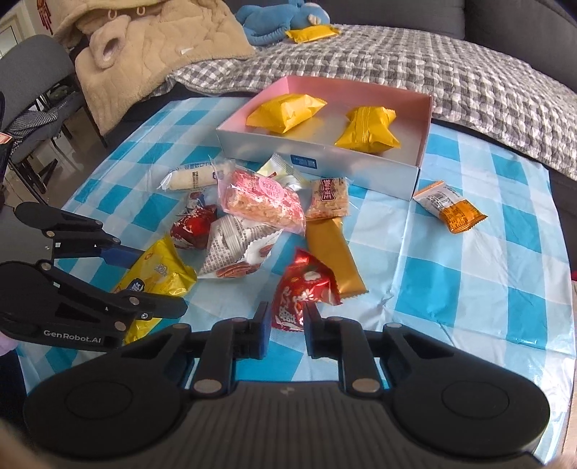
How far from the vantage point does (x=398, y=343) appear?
75mm

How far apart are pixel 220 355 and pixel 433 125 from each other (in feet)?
1.413

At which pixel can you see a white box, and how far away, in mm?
[324,158], 275 mm

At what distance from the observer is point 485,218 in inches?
8.39

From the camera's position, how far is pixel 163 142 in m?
0.430

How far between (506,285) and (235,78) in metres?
0.583

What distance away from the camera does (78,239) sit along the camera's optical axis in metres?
0.155

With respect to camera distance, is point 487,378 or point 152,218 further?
point 152,218

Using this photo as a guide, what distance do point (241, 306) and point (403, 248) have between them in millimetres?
155

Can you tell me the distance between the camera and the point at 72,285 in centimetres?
11.7

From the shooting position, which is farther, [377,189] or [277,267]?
[377,189]

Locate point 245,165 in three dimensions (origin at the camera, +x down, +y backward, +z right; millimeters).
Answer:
(-104, -337, -52)

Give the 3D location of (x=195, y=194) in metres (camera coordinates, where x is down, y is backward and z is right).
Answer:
(-0.060, -0.299, -0.105)

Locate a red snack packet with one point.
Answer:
(307,292)

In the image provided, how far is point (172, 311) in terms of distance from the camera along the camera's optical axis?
0.569 feet

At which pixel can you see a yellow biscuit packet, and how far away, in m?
(158, 274), 0.181 m

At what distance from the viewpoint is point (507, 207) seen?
0.236 meters

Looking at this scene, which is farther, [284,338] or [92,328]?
[284,338]

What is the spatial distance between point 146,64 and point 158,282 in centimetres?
73.8

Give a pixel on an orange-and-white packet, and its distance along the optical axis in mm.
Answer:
[450, 207], 232 mm

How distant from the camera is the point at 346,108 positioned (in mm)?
388
